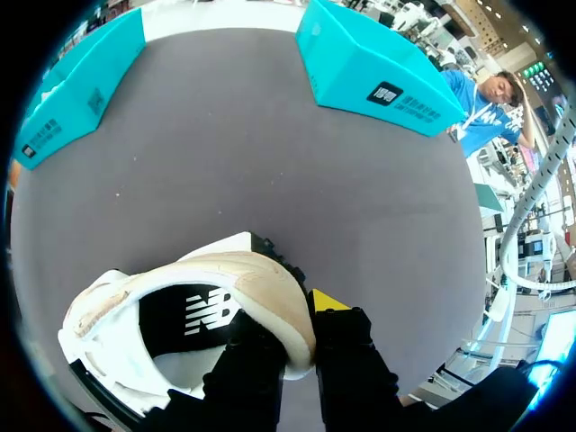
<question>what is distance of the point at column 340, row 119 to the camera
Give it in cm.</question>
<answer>Around 29 cm</answer>
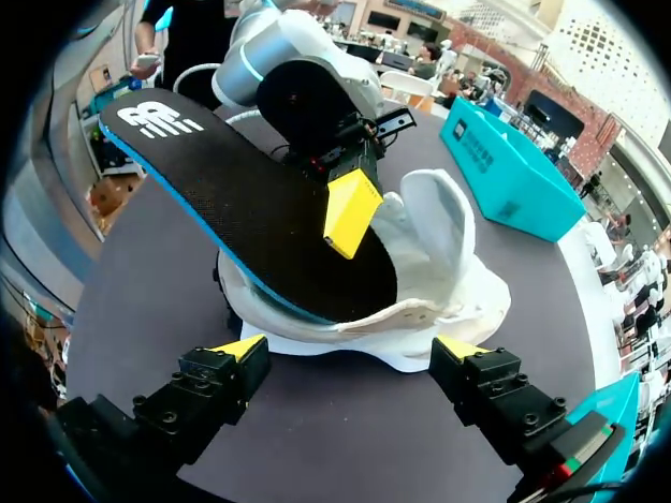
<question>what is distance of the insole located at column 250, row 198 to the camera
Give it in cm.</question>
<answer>Around 9 cm</answer>
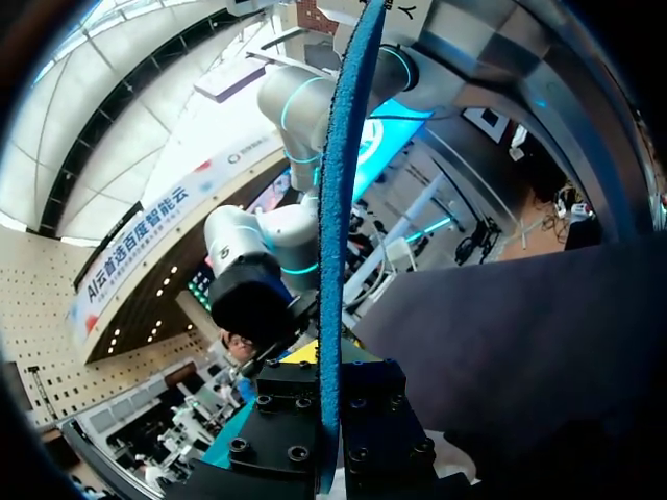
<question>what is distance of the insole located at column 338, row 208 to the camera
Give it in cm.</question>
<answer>Around 6 cm</answer>
